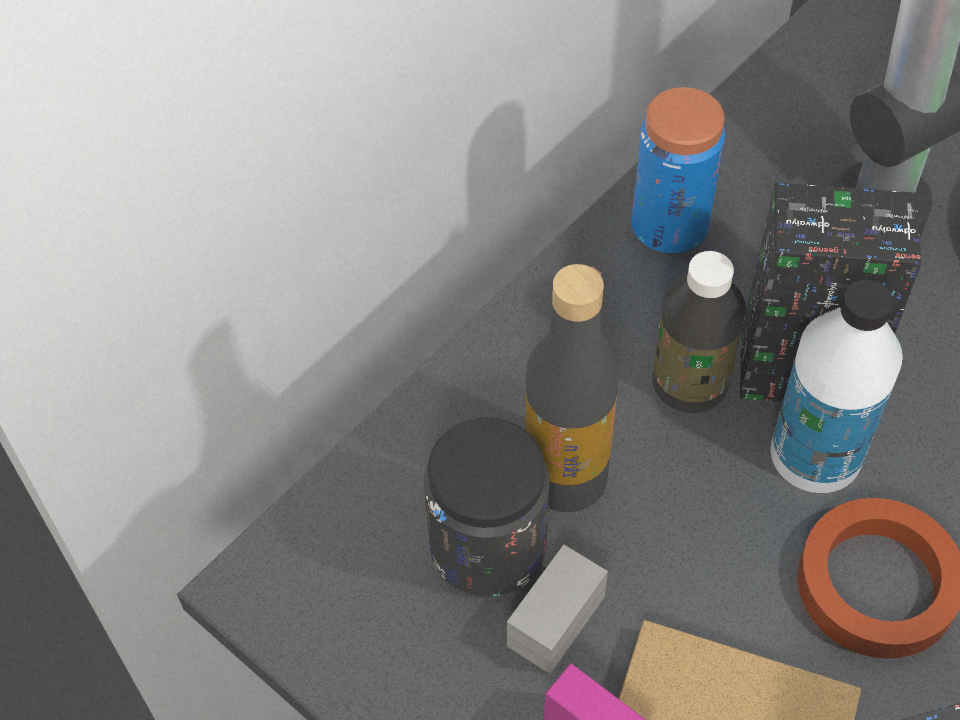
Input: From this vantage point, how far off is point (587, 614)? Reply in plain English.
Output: Roughly 100.3 centimetres.
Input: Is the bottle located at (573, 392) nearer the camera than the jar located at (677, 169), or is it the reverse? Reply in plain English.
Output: Pretty sure it's the bottle.
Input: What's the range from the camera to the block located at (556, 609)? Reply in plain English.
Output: About 97.6 centimetres from the camera.
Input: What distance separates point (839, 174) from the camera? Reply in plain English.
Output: It's about 119.0 centimetres away.
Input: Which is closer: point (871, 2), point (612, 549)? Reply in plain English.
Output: Point (612, 549).
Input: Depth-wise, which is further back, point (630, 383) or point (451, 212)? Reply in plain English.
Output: Point (451, 212), by depth.
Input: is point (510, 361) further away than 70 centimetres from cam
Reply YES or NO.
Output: YES.
